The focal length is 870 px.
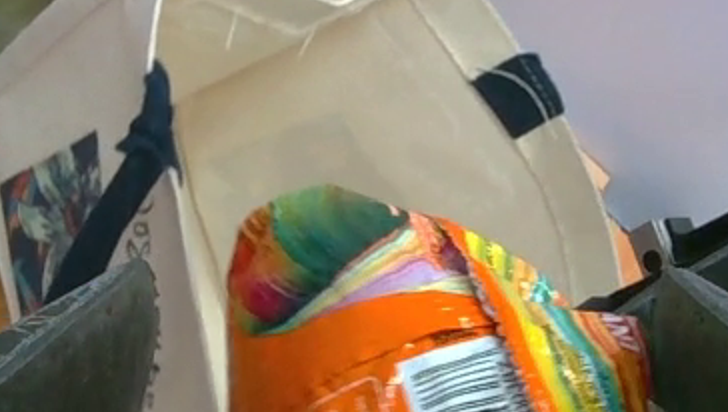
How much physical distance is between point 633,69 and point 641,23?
4.8cm

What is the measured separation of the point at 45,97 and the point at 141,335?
266 millimetres

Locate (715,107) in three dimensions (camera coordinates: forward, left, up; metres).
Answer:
(0.773, -0.322, 0.091)

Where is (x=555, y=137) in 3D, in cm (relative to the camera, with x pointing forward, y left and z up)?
(38.2, -8.6, 3.1)

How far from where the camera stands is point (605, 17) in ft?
2.575

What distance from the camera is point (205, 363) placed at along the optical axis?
0.260m

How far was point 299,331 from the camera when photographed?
0.443 ft

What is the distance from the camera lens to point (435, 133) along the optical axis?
399 mm

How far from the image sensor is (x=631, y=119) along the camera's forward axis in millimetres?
828

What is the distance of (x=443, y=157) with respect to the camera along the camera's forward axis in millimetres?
403

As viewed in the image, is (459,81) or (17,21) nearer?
(459,81)

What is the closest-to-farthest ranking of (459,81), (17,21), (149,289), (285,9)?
(149,289), (285,9), (459,81), (17,21)

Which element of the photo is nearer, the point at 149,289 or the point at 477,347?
the point at 477,347

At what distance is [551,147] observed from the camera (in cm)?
38.4

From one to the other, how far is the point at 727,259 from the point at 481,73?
0.227 m

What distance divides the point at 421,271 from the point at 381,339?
0.013 meters

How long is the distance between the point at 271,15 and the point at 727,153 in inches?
22.72

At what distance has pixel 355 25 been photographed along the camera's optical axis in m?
0.387

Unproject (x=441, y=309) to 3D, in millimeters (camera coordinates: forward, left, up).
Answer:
(127, -11, -15)

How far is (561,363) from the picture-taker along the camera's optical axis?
0.405 ft

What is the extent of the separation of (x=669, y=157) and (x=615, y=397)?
0.756m

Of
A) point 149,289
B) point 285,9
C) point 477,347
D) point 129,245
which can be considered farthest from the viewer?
point 285,9

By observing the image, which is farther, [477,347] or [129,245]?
[129,245]
